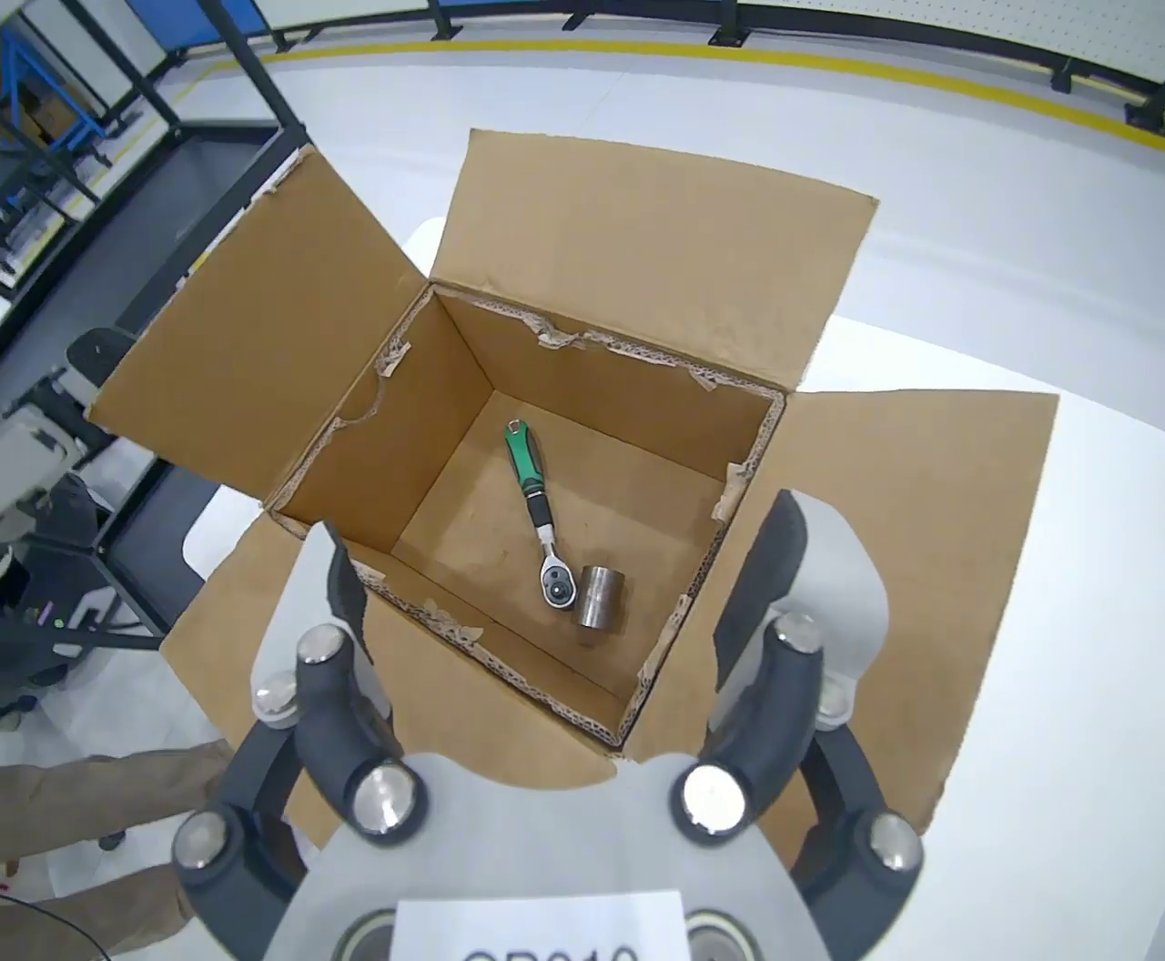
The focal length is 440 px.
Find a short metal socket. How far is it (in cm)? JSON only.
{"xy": [599, 598], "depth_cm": 37.0}
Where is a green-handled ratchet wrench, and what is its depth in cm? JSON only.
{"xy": [527, 478], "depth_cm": 43.2}
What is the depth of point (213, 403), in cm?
29.0
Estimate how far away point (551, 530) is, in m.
0.41
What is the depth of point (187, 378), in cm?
27.5
